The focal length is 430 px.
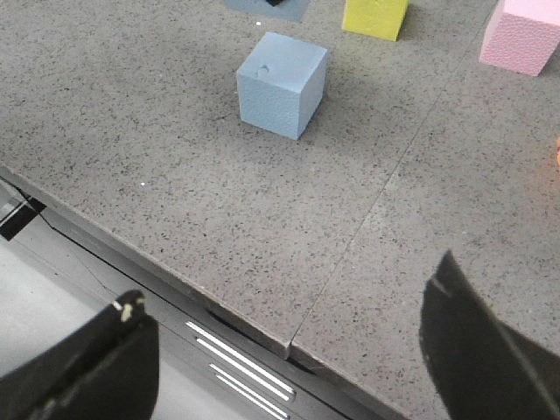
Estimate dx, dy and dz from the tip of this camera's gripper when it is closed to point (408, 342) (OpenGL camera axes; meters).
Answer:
(0.088, -0.067, -0.185)

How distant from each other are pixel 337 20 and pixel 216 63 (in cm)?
15.3

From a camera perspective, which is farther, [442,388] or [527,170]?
[527,170]

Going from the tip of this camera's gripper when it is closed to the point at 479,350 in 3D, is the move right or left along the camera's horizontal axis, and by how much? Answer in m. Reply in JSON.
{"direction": "right", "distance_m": 0.037}

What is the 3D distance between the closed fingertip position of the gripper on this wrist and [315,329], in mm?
200

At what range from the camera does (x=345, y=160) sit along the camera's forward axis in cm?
38.9

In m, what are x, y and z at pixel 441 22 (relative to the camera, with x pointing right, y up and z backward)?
(0.189, 0.204, -0.500)

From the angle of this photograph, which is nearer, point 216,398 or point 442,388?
point 442,388

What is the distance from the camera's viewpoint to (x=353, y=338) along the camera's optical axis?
0.30 meters

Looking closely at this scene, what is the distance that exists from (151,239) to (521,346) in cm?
30.1

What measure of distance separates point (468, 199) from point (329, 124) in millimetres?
141

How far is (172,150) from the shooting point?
15.47 inches

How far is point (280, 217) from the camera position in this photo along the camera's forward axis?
356 millimetres

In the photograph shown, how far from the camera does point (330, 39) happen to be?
1.577 ft

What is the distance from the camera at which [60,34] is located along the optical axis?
1.574 feet

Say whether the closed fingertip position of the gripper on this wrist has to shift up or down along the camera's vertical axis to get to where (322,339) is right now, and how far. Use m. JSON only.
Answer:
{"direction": "down", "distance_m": 0.066}

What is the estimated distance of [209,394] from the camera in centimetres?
101.1

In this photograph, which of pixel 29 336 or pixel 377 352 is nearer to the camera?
pixel 377 352

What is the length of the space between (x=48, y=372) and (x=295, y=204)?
29.3 centimetres

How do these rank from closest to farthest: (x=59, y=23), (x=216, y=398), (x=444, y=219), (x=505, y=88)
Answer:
(x=444, y=219) → (x=505, y=88) → (x=59, y=23) → (x=216, y=398)

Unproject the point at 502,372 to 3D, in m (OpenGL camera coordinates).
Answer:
(0.040, -0.030, -0.076)

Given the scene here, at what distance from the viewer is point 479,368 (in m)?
0.09

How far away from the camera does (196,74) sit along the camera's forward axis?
44.8 cm

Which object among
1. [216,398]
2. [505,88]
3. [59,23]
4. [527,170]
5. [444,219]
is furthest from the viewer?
[216,398]

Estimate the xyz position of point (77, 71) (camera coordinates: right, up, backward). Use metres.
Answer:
(-0.206, 0.133, -0.448)

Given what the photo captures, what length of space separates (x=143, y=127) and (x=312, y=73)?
167 mm

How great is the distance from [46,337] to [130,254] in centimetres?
92.8
